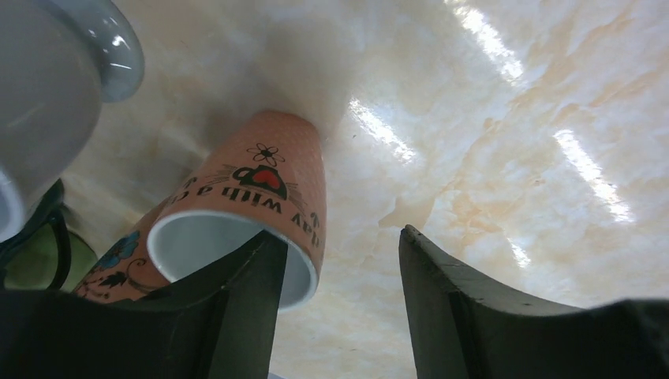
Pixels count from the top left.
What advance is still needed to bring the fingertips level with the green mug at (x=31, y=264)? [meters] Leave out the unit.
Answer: 0.028
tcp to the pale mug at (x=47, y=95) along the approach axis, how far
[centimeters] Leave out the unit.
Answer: 2.4
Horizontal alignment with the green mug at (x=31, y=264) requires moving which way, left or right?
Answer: left
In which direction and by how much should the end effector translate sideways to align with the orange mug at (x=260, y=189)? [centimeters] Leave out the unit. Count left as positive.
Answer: +2.9
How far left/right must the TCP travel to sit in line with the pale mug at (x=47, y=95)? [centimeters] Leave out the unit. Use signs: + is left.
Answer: +10.7
